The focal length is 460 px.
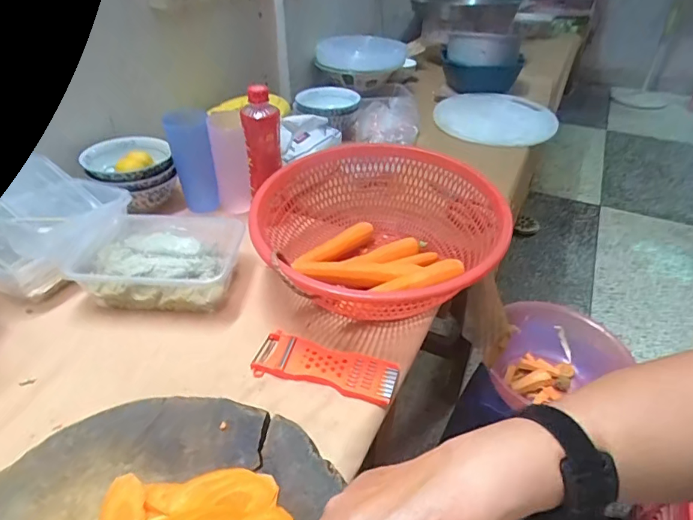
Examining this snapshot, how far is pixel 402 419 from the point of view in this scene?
55.31 inches

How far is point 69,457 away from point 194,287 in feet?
0.758

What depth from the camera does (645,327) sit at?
1.770m

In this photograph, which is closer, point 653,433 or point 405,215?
point 653,433

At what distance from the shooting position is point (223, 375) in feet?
1.796

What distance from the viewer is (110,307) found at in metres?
0.629

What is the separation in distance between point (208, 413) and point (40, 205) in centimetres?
43.6

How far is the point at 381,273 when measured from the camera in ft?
2.052

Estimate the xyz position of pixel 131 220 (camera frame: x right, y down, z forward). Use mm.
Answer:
(-321, -60, 686)

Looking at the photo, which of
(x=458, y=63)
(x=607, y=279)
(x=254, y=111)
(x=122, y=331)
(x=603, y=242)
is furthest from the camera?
(x=603, y=242)

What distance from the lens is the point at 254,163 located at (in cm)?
73.3

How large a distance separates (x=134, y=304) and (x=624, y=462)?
57.6cm

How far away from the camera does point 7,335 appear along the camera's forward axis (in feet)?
1.941

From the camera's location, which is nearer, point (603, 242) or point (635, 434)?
point (635, 434)

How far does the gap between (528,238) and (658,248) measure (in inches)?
25.09

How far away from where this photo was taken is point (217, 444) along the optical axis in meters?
0.438

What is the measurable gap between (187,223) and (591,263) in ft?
6.488

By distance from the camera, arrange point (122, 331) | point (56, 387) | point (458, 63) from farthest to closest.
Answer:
point (458, 63) > point (122, 331) > point (56, 387)

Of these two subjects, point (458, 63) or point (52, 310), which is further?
point (458, 63)

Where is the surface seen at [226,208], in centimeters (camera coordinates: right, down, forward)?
(-21.9, -9.4, 83.6)

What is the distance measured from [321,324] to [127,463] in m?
0.277

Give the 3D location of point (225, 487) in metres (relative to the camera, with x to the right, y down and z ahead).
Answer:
(-0.103, 0.193, 0.391)

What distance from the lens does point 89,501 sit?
39.3cm
